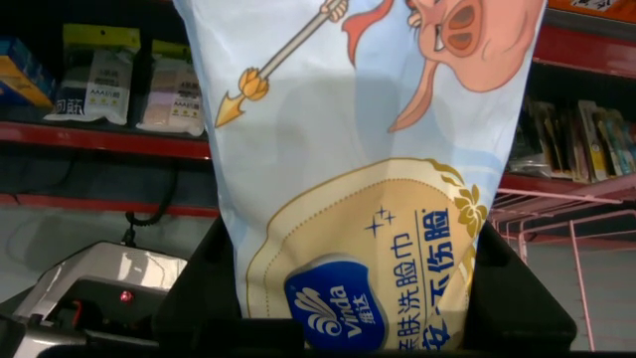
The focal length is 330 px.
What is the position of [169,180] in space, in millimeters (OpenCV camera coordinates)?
(-469, -1, 1027)

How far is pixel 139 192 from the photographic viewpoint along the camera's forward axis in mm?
1005

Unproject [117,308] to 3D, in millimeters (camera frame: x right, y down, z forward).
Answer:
(-511, 330, 825)

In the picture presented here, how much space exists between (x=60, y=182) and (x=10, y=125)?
1.327 ft

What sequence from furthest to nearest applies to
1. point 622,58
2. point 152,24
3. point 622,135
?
point 622,135 → point 152,24 → point 622,58

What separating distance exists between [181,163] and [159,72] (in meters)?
0.410

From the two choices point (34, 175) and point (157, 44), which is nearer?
point (157, 44)

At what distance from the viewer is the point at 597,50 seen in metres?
0.387

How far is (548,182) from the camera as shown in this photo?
0.777 m

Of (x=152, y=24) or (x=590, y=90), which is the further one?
(x=590, y=90)

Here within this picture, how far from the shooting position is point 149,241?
1.051 meters

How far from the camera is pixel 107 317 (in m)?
0.818

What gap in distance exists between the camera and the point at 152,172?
1025 millimetres

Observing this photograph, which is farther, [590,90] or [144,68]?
[590,90]

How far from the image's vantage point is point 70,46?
67.6 centimetres

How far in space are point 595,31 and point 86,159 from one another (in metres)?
1.229

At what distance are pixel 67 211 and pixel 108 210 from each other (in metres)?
0.144

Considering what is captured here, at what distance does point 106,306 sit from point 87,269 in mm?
112

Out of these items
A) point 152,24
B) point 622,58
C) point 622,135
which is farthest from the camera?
point 622,135

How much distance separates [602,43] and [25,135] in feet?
3.174

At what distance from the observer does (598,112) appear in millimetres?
878

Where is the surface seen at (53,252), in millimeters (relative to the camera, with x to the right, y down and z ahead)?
(-816, 221, 993)

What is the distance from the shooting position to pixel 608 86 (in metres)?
0.875
